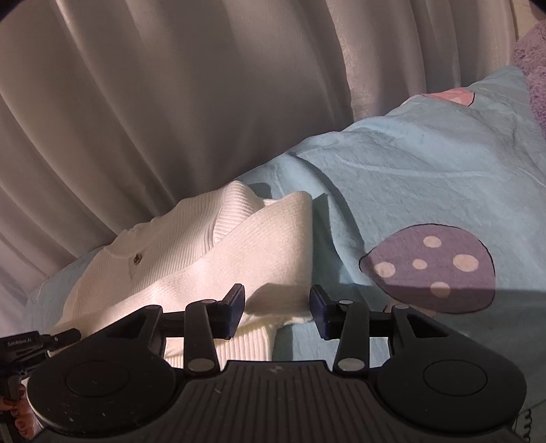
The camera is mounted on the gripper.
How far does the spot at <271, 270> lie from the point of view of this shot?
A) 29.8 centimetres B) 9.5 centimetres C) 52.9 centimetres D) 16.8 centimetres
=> D)
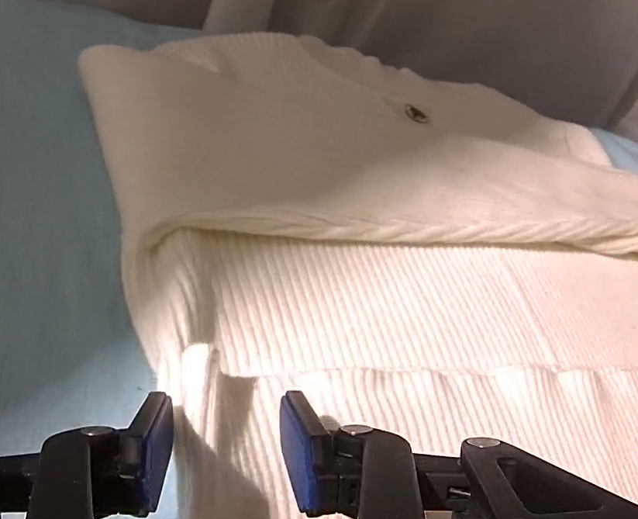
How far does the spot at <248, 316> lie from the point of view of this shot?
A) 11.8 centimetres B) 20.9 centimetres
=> B)
